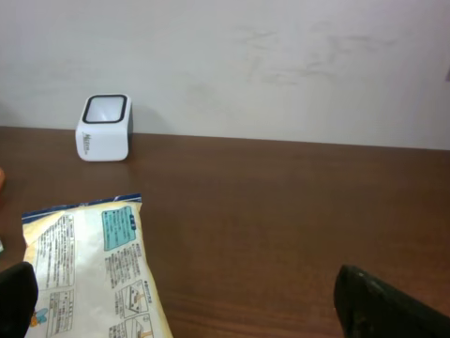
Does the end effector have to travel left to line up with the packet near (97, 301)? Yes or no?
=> Yes
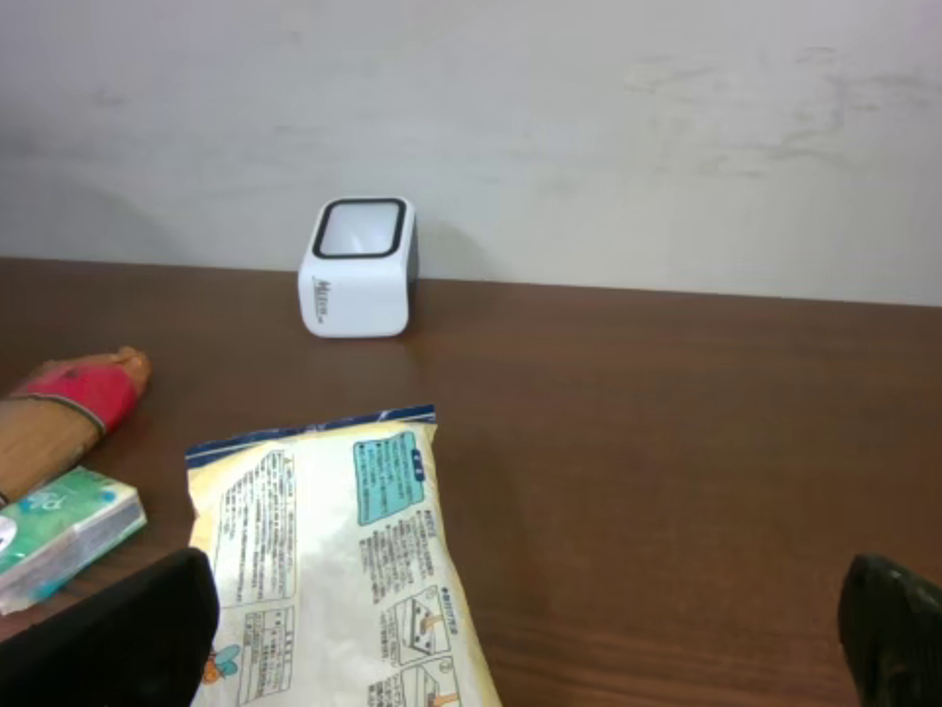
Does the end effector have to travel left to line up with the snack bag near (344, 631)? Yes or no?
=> Yes
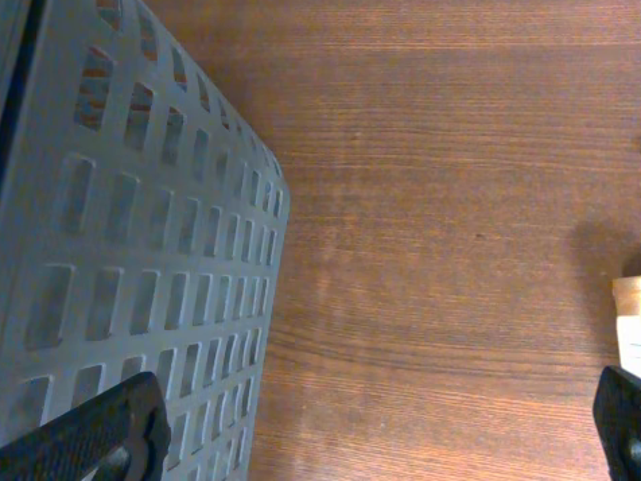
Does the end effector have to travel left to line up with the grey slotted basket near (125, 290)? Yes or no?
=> Yes
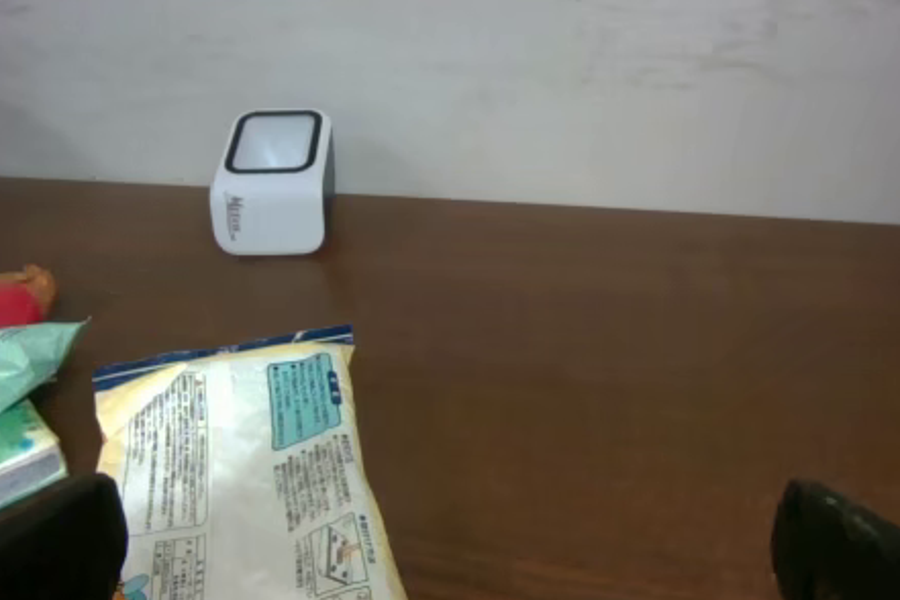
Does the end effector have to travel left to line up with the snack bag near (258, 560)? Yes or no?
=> Yes
